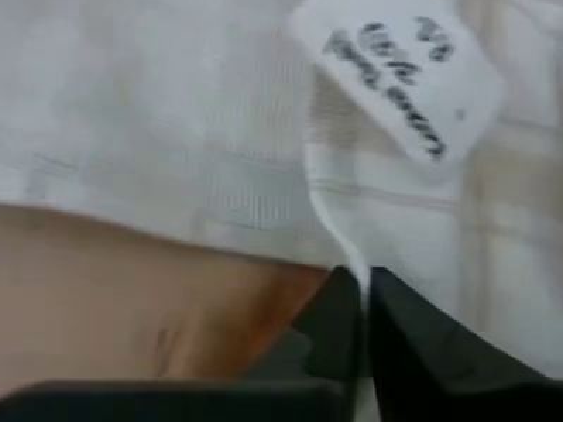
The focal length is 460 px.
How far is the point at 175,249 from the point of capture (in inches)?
4.53

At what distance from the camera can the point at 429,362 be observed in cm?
6.1

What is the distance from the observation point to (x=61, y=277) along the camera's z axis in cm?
10.8

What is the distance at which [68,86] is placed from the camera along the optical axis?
11.0cm

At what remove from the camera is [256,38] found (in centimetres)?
12.4

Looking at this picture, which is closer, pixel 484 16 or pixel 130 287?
pixel 130 287

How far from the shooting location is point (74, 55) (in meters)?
0.11

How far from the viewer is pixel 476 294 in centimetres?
12.3

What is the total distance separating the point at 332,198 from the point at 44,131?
0.07m

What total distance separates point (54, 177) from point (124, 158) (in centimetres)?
1.5

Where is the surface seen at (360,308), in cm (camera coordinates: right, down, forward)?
(1.5, 1.8, 8.3)

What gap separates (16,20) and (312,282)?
0.10 meters

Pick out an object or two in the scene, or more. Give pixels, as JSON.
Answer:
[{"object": "white label", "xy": [398, 75]}]

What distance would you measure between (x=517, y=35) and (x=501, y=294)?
0.08 metres

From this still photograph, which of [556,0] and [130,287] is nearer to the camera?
[130,287]

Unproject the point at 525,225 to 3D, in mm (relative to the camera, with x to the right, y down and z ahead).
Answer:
(73, 4, 130)

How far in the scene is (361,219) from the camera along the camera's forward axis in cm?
12.0
